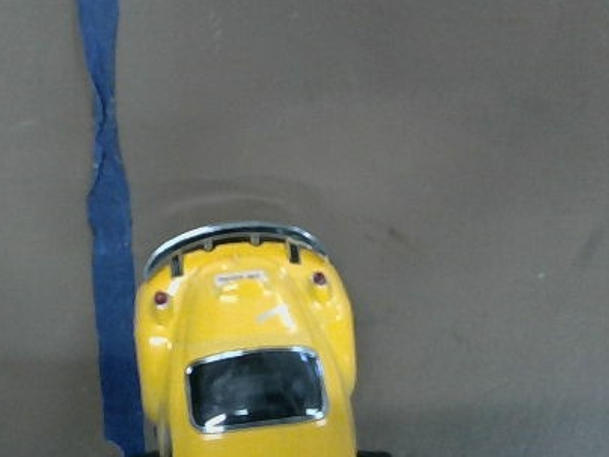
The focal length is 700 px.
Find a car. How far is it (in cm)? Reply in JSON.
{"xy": [244, 322], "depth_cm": 13.5}
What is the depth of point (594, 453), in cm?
18.0
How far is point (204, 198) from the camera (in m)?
0.16
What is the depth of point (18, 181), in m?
0.16
